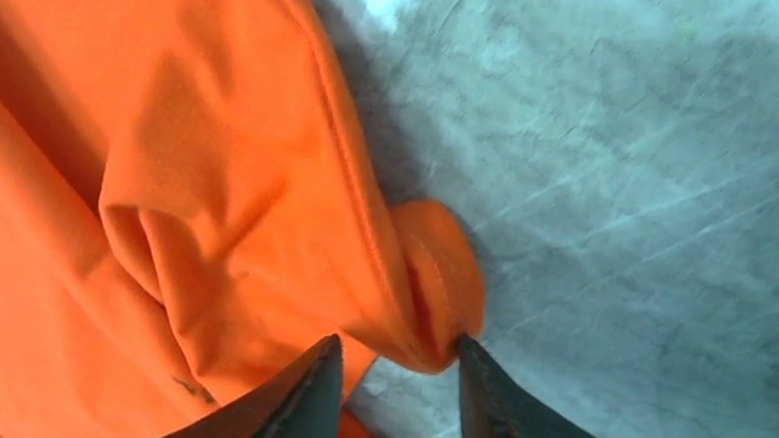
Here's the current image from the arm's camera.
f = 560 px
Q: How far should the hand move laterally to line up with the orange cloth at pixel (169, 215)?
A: Taken left-right from the claw, the orange cloth at pixel (169, 215) is located 6.3 centimetres left.
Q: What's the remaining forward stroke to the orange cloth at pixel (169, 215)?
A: Projected onto the approach axis, the distance from the fingertips to the orange cloth at pixel (169, 215) comes to 3.0 centimetres.
